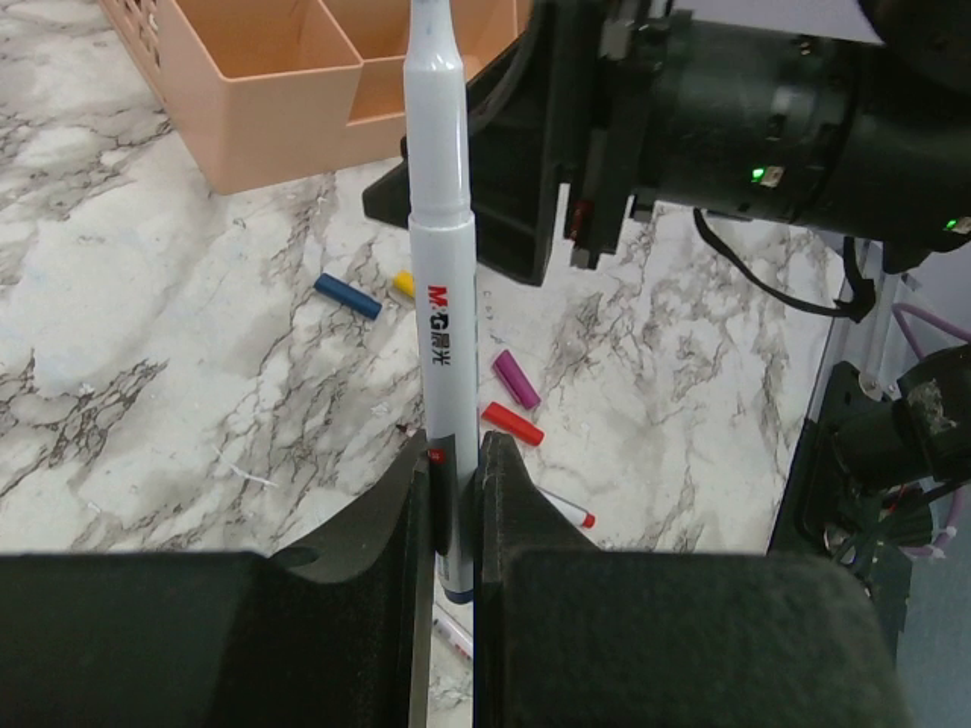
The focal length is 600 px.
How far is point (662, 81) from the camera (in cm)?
17.1
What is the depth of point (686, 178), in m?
0.18
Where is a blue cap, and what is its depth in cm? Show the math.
Position in the image: (336, 288)
Edge pixels: (317, 279), (378, 312)
Size in pixels = √((378 − 317)² + (312 − 279)²) = 69 px
Physical size ≈ 4.1 cm
Depth = focal length × physical size ÷ size in pixels = 600 × 4.1 ÷ 69 = 35.7 cm
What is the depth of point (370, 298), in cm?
36.8
